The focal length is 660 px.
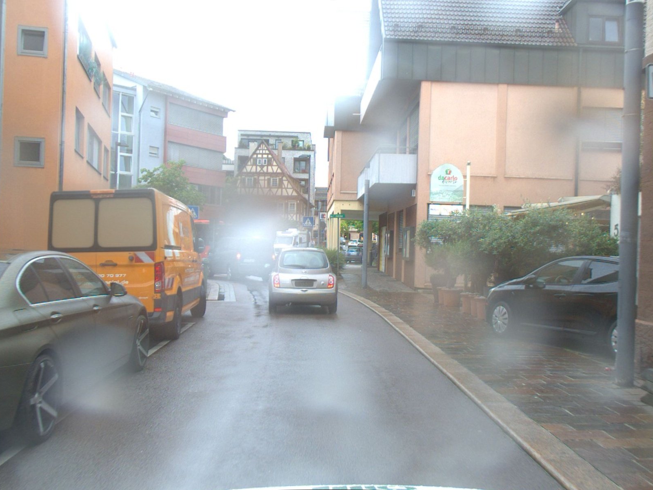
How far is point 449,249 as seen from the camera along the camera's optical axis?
18070 mm

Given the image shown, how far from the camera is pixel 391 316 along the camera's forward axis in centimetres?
1434

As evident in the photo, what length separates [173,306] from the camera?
1008 centimetres

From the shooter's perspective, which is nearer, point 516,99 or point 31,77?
point 31,77

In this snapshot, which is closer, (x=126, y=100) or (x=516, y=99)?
(x=516, y=99)

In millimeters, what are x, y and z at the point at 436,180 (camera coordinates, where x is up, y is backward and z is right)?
(1878, -20118, 3348)

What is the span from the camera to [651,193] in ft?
25.4

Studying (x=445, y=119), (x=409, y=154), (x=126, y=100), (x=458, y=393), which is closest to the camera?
(x=458, y=393)

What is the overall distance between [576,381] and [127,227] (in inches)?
254

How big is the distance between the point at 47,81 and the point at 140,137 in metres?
34.8

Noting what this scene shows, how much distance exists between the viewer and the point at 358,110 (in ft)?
107

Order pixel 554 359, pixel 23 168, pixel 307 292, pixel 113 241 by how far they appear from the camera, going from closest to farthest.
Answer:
1. pixel 554 359
2. pixel 113 241
3. pixel 307 292
4. pixel 23 168

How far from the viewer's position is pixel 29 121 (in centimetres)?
1760

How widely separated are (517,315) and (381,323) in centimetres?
318

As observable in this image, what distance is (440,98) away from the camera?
2360cm

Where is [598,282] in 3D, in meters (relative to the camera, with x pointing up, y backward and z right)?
(-0.35, -6.32, 2.61)

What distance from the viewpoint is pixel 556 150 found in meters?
23.7

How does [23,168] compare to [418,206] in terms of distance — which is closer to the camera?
[23,168]

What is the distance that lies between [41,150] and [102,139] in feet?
34.5

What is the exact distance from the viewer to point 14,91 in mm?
17498

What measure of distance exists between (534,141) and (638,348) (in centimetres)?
1772

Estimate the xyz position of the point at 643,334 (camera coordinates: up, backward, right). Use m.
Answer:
(-0.98, -7.60, 3.66)

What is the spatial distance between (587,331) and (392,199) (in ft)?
71.8
